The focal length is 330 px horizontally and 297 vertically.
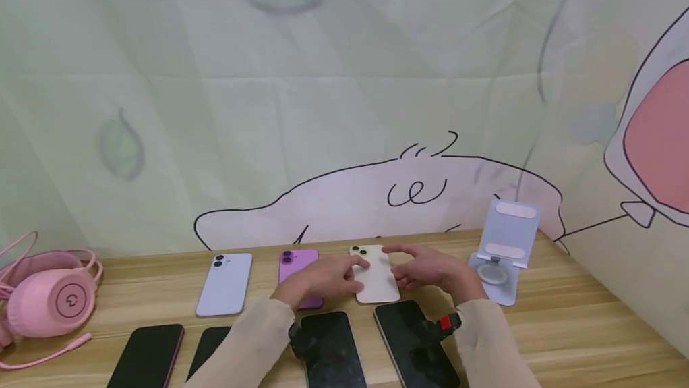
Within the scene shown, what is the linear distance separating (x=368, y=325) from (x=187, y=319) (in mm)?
263

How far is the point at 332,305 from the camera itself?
1.669 feet

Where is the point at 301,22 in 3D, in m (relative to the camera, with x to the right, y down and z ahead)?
(-0.057, -0.246, 0.443)

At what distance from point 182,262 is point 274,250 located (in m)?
0.16

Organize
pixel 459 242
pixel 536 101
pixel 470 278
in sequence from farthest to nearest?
1. pixel 459 242
2. pixel 536 101
3. pixel 470 278

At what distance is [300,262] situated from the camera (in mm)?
574

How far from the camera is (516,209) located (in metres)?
0.51

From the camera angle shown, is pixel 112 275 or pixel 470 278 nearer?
pixel 470 278

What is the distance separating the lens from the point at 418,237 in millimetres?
681

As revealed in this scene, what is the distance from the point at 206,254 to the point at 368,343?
338 mm

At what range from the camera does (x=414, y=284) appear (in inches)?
21.11

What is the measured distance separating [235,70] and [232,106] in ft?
0.17

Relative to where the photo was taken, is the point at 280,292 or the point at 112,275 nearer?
the point at 280,292

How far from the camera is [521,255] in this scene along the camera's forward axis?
509mm

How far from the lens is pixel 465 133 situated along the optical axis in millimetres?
578

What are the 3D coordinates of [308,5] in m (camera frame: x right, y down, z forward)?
(-0.046, -0.265, 0.436)

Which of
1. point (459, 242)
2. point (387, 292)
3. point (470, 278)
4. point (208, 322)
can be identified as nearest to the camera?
point (470, 278)

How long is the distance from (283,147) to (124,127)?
0.22 m

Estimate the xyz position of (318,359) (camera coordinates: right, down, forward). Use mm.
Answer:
(-34, 236, 410)

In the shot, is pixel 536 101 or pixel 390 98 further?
pixel 536 101

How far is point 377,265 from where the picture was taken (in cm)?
57.3

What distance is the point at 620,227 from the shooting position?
510mm

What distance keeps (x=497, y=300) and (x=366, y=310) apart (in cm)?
21.2
